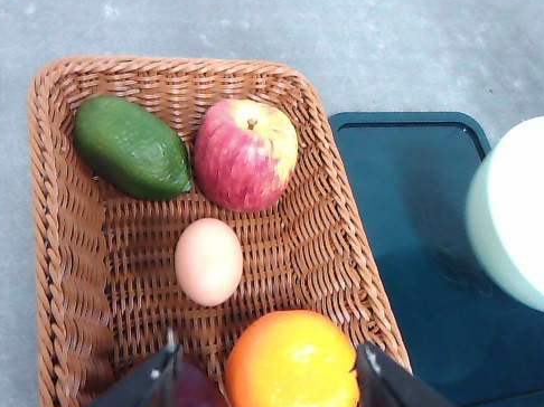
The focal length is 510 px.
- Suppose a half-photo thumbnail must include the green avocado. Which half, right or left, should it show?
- left
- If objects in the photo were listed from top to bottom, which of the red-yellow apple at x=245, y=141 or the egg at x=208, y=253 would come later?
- the egg
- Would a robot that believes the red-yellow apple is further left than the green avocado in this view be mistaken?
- yes
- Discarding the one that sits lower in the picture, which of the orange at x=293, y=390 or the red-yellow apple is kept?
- the red-yellow apple
